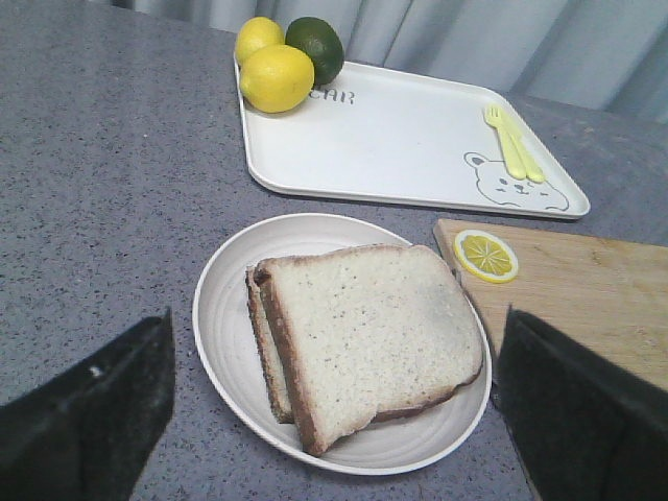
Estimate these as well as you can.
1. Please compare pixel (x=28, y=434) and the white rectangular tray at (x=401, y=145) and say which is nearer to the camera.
pixel (x=28, y=434)
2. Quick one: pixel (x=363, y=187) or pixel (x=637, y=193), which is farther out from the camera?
pixel (x=637, y=193)
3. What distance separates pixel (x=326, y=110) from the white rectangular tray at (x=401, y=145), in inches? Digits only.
3.7
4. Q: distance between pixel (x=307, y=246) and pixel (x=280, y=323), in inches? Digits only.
3.9
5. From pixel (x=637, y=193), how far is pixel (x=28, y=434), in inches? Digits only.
28.6
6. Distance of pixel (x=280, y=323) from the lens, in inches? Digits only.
12.1
